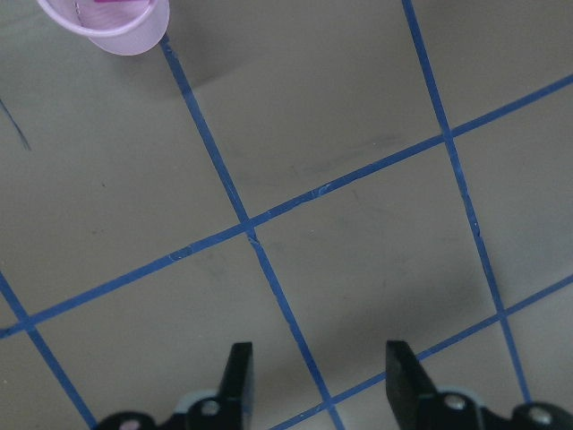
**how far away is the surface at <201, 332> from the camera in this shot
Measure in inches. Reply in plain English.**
The distance between the lens and the surface at <201, 332> is 17.6 inches.

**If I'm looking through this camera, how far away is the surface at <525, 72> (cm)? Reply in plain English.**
Seen from the camera, the surface at <525, 72> lies at a depth of 45.9 centimeters.

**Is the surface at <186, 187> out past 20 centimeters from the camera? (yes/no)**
Yes

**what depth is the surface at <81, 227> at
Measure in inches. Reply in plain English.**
The distance from the camera to the surface at <81, 227> is 15.9 inches.

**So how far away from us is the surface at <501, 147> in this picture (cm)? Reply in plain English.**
Looking through the camera, the surface at <501, 147> is about 47.1 centimeters away.

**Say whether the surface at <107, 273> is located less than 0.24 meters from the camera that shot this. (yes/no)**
No

